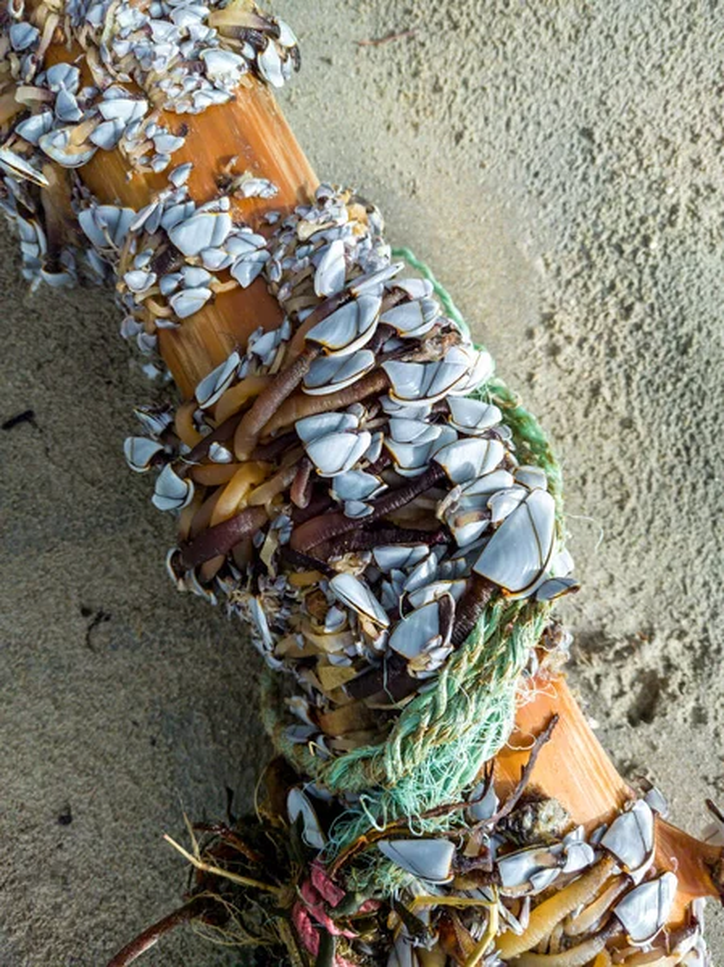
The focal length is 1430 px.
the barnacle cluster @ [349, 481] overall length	20.6 centimetres
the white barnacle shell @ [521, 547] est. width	2.2 centimetres
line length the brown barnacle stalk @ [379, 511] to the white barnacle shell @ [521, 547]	5.5 centimetres
